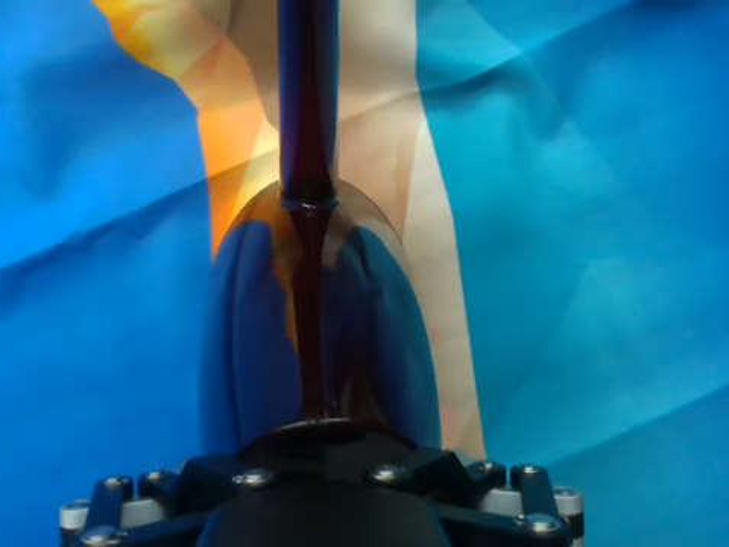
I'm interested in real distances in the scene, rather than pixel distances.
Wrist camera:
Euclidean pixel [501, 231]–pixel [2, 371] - 280 millimeters
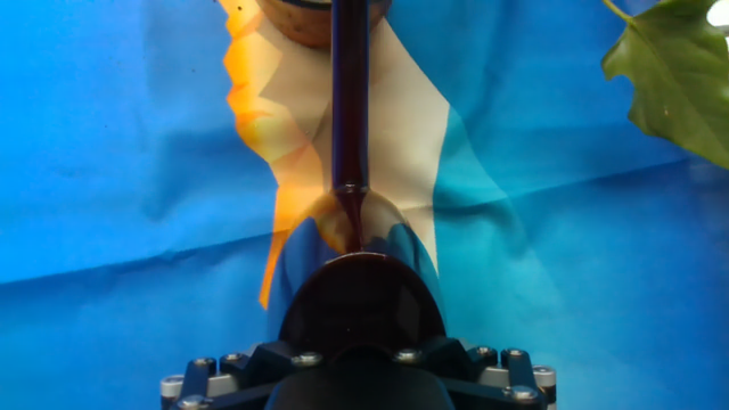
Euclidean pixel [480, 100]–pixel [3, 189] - 348 millimeters
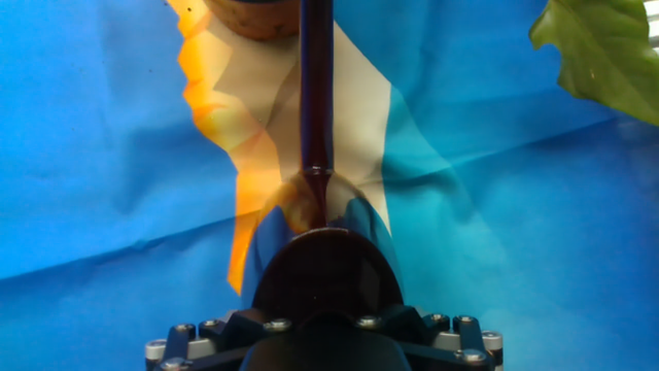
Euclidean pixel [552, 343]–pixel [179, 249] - 305 millimeters
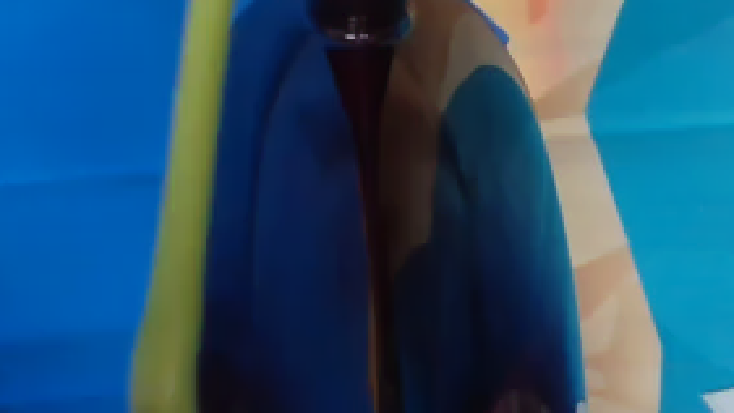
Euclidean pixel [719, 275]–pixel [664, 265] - 33 millimeters
